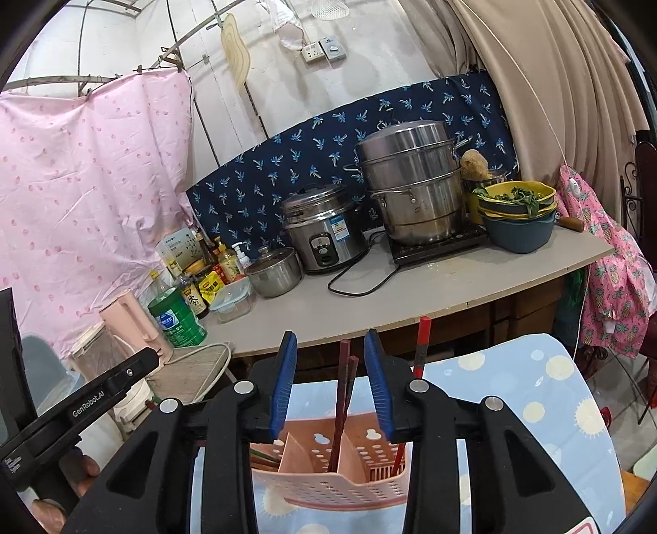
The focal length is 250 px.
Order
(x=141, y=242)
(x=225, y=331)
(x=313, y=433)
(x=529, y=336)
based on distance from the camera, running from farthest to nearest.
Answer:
(x=141, y=242), (x=225, y=331), (x=529, y=336), (x=313, y=433)

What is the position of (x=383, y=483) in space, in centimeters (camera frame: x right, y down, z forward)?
(5.0, 19.2, 17.4)

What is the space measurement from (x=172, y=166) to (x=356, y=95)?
863mm

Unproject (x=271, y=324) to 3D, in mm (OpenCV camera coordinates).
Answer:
(-158, 132, 669)

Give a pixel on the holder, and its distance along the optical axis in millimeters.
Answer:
(328,476), 163 millimeters

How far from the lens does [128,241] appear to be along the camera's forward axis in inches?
28.67

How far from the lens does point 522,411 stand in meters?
0.24

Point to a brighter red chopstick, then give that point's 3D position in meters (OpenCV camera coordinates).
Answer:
[423, 345], at (0.068, 0.051, 0.174)

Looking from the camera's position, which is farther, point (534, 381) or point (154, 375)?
point (154, 375)

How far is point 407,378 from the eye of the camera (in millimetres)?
83

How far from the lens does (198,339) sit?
0.70 meters

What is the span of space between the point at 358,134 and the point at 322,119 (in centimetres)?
14.9

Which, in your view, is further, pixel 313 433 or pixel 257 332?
pixel 257 332

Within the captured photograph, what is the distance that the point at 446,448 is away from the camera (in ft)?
0.16

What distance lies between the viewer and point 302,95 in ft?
2.94

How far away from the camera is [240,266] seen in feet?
3.30

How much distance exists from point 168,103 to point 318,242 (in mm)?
1005

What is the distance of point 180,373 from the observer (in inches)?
21.13

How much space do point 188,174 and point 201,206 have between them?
19.9 centimetres
